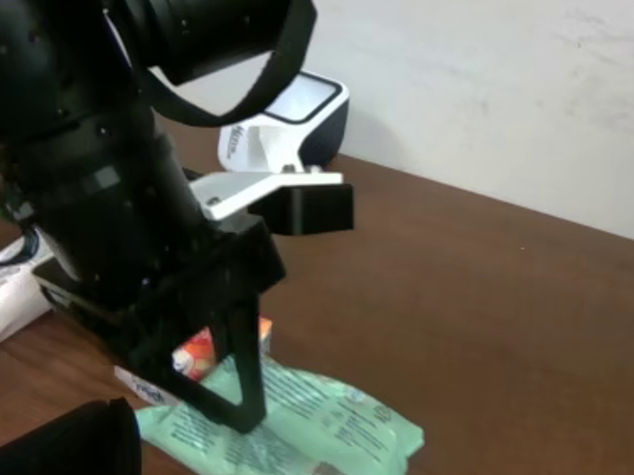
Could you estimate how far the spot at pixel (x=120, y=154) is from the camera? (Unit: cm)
19.8 cm.
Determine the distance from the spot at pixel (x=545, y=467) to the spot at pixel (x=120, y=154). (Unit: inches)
10.5 in.
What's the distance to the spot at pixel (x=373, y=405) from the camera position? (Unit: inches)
10.6 in.
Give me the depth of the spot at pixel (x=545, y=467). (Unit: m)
0.291 m.
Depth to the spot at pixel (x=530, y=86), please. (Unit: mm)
531 mm.
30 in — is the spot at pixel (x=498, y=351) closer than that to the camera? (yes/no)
Yes.
